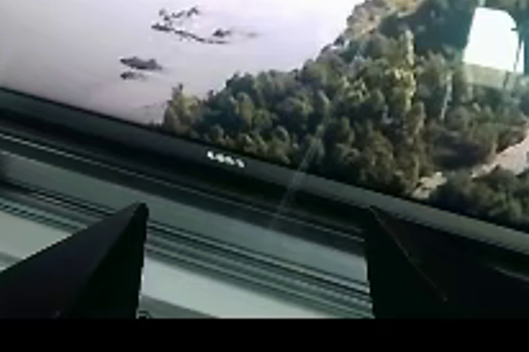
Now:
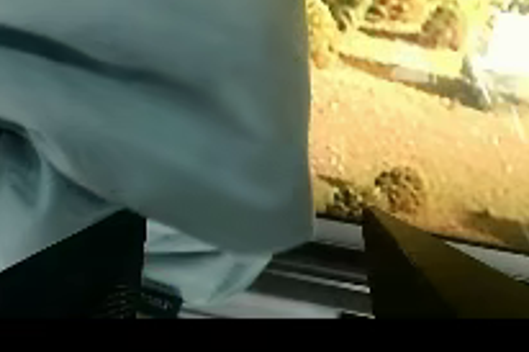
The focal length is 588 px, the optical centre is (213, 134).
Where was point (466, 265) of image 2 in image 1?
on the gripper
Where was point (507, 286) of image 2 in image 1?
on the gripper
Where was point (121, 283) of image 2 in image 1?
on the gripper
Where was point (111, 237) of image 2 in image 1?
on the gripper
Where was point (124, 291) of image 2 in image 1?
on the gripper
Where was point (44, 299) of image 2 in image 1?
on the gripper
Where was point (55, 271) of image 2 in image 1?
on the gripper
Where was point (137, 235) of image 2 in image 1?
on the gripper
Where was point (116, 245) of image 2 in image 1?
on the gripper
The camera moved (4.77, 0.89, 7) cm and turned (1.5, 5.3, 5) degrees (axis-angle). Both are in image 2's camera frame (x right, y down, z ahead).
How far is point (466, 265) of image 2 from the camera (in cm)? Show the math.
In image 1: it moves with the camera, so can't triangulate
Estimated depth ≈ 12.3 cm
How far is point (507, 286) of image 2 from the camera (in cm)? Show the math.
In image 1: it moves with the camera, so can't triangulate
Estimated depth ≈ 11.3 cm
